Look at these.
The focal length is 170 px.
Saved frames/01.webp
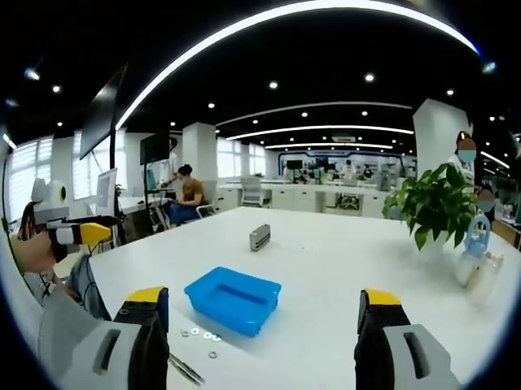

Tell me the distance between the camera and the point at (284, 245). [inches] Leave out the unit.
25.4
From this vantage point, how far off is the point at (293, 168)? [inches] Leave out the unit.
203.5
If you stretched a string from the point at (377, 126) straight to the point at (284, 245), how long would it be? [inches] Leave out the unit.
188.1
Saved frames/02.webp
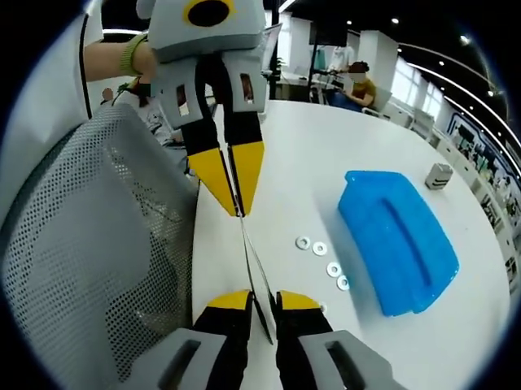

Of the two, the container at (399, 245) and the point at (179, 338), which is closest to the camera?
point at (179, 338)
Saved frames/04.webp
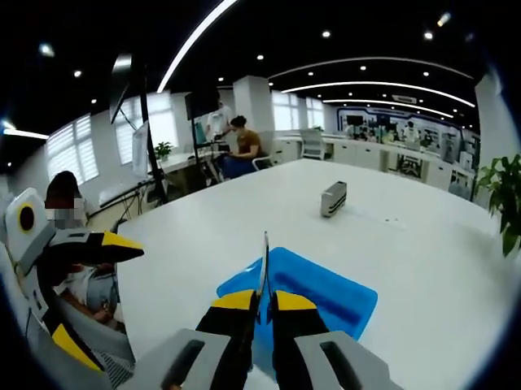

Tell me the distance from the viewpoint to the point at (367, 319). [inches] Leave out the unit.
5.1
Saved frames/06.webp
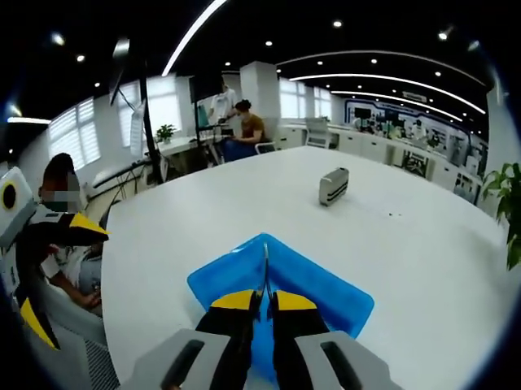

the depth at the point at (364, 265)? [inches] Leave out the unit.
9.0
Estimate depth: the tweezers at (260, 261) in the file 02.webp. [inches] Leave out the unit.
6.3
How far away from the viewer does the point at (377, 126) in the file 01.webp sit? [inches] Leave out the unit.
137.9
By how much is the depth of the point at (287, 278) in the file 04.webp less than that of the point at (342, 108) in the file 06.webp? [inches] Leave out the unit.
212.0
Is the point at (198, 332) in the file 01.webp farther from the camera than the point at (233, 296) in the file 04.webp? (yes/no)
yes
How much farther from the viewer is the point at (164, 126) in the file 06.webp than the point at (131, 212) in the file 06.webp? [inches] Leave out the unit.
77.4
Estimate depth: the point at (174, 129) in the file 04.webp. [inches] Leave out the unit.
136.1
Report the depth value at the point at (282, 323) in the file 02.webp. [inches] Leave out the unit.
2.7
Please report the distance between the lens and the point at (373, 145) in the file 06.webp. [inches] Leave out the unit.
76.1
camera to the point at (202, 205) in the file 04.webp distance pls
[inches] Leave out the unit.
22.4
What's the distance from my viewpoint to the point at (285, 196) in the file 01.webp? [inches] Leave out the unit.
113.0
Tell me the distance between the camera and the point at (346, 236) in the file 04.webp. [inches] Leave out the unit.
13.7
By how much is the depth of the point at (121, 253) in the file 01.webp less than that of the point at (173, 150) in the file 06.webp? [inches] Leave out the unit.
49.9
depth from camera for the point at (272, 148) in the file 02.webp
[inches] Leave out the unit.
11.7
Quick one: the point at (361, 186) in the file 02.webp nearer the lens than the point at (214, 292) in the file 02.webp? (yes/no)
no
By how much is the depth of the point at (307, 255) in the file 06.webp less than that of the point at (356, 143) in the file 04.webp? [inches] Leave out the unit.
74.3
